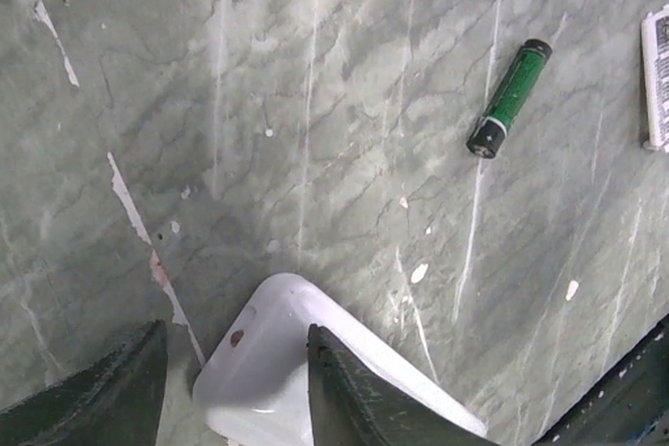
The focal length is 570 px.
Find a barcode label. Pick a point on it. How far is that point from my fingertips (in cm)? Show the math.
Where the fingertips would meet: pixel (235, 335), depth ≈ 14.9 cm
Barcode label: pixel (663, 78), depth ≈ 24.3 cm
Forward = object depth − fingertip depth = 24.3 − 14.9 = 9.4 cm
Right of the fingertips ≈ 18.2 cm
Down from the fingertips ≈ -10.0 cm
Distance = √(forward² + right² + down²) = √(9.4² + 18.2² + (-10.0)²) = 22.8 cm
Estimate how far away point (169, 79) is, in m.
0.136
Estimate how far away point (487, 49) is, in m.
0.189
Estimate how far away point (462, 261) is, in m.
0.213
